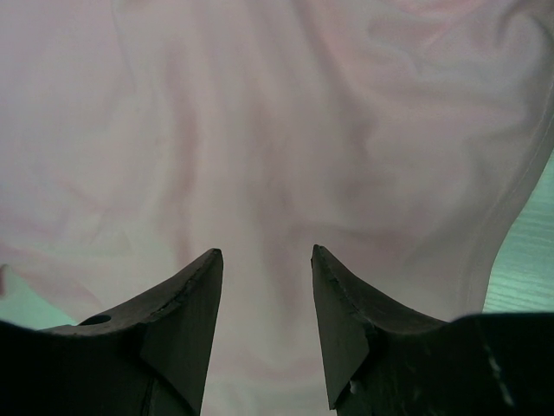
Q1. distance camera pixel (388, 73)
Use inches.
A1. Depth: 6.8 inches.

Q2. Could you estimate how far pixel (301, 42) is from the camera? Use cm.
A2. Approximately 18.5 centimeters.

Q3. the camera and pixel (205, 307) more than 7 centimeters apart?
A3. Yep.

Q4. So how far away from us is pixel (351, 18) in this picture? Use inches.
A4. It's roughly 6.9 inches from the lens.

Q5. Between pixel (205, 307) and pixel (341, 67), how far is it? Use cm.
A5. Estimated: 13.9 centimeters.

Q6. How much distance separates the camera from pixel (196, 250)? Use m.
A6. Somewhere near 0.237 meters.

